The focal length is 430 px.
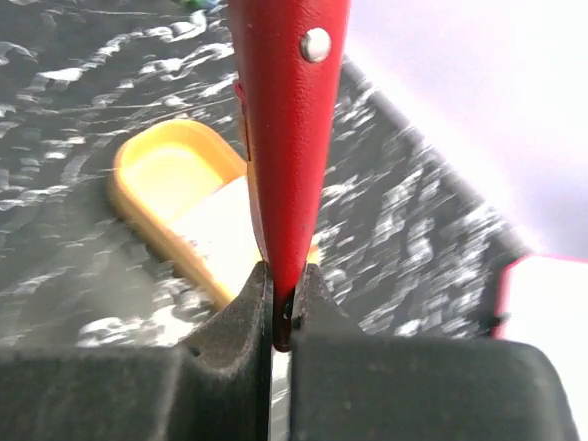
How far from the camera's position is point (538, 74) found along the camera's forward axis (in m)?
0.532

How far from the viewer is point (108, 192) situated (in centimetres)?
38.4

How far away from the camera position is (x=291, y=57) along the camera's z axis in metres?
0.076

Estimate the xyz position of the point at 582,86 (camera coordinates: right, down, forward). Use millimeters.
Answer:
(354, -165, 514)

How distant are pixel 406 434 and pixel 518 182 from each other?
2.318 ft

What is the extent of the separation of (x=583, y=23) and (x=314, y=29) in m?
0.547

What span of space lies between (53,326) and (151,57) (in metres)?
0.291

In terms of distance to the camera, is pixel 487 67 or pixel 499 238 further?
pixel 499 238

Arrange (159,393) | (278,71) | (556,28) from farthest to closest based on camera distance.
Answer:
1. (556,28)
2. (278,71)
3. (159,393)

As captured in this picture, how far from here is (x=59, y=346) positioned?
0.320 m

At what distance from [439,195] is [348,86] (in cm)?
20.2

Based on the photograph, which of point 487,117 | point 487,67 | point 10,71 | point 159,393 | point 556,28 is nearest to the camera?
point 159,393

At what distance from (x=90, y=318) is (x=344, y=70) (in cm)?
46.9

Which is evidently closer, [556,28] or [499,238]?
[556,28]

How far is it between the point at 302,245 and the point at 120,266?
292 mm

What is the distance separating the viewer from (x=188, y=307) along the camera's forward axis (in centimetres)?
37.7

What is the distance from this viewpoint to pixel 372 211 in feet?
1.748

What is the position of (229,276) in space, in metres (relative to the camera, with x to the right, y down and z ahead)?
(-0.054, 0.047, 0.369)

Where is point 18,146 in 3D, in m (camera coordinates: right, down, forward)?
(-0.227, -0.061, 0.363)

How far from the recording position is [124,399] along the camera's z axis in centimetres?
3.1

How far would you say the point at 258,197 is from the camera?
10.4 centimetres

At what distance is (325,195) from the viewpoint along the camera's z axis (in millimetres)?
506

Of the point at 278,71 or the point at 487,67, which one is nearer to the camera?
the point at 278,71
